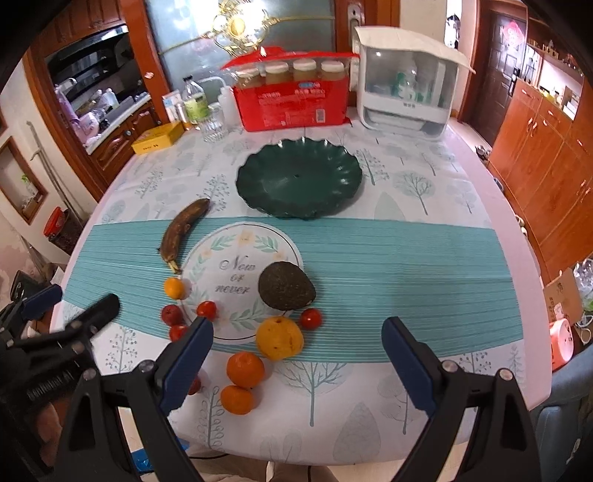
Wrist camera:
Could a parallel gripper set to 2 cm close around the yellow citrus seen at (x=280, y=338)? no
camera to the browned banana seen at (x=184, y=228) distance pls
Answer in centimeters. ~36.1 cm
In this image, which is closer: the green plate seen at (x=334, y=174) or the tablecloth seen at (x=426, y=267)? the tablecloth
